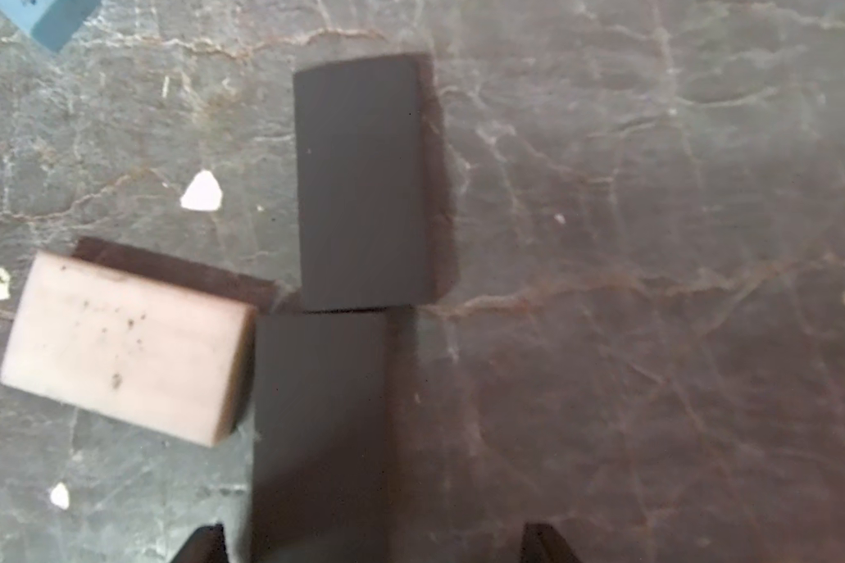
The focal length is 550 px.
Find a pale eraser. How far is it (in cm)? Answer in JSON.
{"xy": [124, 345], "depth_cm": 10.3}
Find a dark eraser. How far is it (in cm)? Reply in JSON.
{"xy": [359, 99], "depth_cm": 10.6}
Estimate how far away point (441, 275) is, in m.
0.11
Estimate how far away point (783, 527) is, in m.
0.10
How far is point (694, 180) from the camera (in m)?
0.11
